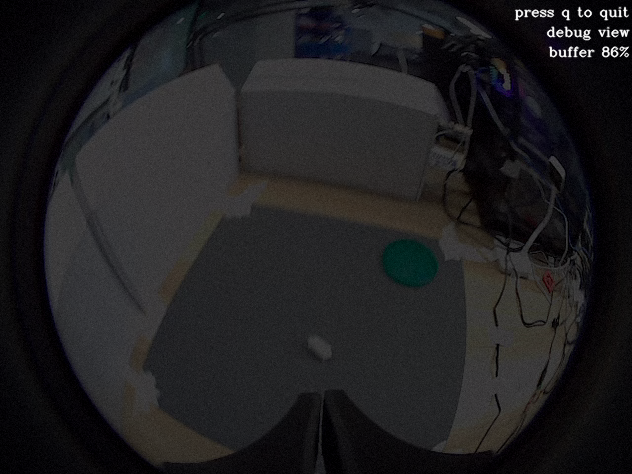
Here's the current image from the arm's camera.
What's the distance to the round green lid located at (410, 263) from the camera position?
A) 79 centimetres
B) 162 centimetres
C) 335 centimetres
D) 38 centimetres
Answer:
D
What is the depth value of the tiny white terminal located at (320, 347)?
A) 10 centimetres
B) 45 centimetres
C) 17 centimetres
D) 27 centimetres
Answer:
D
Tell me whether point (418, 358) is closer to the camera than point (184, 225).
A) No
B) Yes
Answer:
B
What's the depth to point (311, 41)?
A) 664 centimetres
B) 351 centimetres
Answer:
B
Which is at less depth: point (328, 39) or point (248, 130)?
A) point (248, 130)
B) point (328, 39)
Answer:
A
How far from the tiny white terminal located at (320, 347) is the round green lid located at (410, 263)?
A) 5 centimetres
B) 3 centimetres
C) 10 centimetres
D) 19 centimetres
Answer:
D
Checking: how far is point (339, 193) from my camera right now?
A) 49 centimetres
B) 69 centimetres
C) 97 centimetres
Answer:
A
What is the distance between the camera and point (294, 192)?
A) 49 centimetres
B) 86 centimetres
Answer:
A
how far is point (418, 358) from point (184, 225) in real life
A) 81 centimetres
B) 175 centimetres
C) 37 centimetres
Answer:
C
